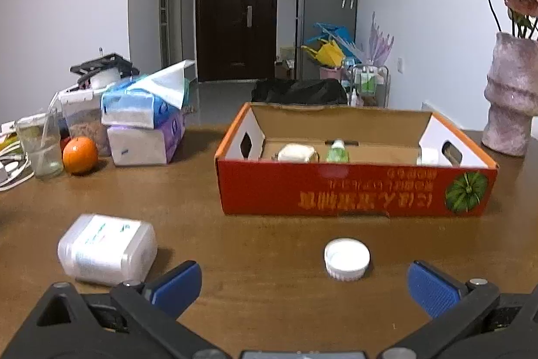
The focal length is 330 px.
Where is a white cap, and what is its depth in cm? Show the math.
Pixel: (346, 257)
Edge pixels: (324, 259), (370, 259)
Size in pixels = 370 − 324 = 46 px
Real size ≈ 4.1 cm
Depth = focal length × real size / size in pixels = 330 × 4.1 / 46 = 29.4 cm
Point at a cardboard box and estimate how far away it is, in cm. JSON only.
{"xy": [383, 180], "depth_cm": 33.9}
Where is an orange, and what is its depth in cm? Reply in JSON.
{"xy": [81, 151], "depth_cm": 42.1}
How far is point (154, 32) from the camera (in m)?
2.759
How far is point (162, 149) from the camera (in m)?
0.457
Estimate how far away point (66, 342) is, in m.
0.051
